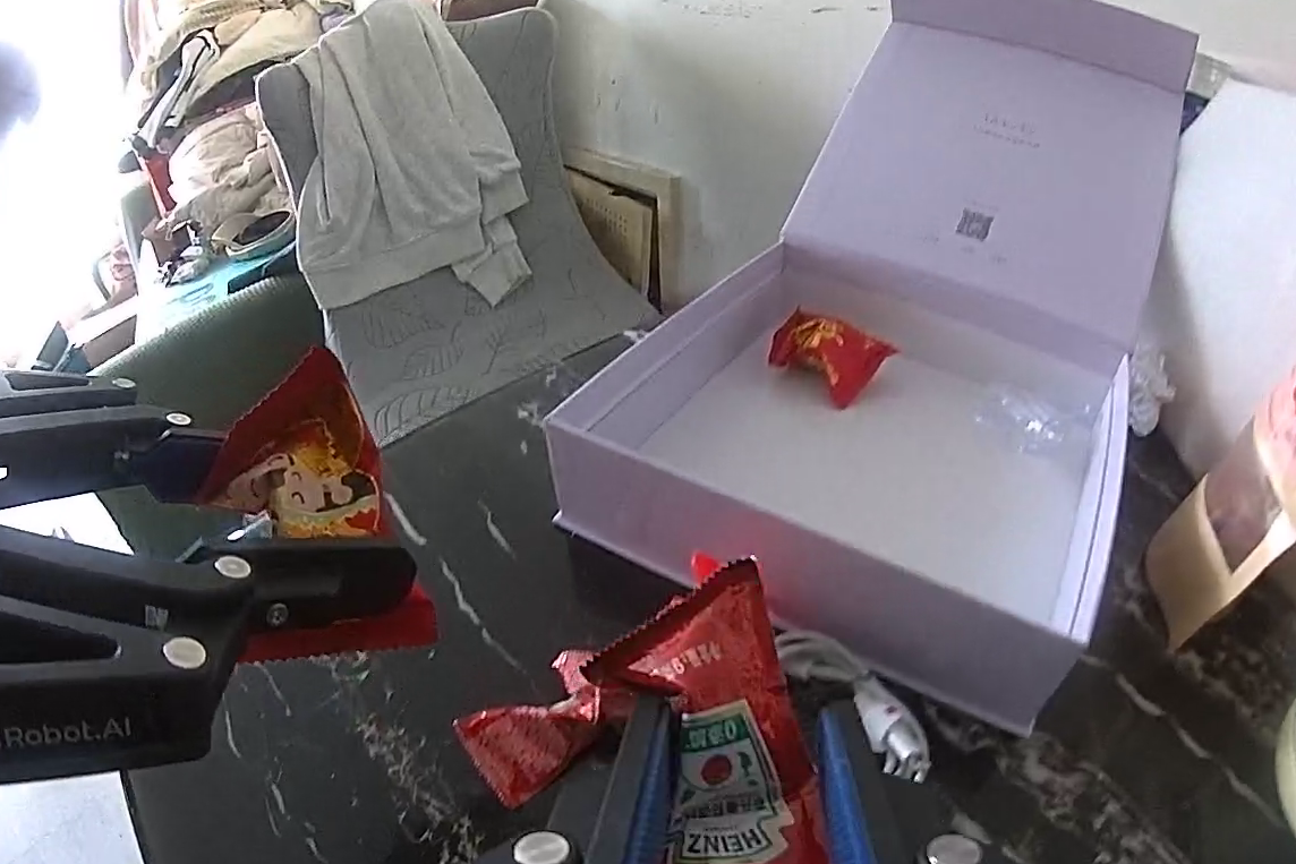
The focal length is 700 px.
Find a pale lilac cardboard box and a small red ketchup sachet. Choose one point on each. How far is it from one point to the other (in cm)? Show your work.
Pale lilac cardboard box: pixel (981, 207), depth ~ 36.8 cm
Small red ketchup sachet: pixel (811, 341), depth ~ 36.7 cm
Offset in the image plane ~ 14.0 cm
Depth offset = 36.8 - 36.7 = 0.1 cm
Distance = sqrt(offset in the image plane**2 + depth offset**2) = sqrt(14.0**2 + 0.1**2) = 14.0 cm
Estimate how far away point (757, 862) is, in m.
0.108
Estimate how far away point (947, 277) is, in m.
0.370
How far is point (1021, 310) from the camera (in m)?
0.357
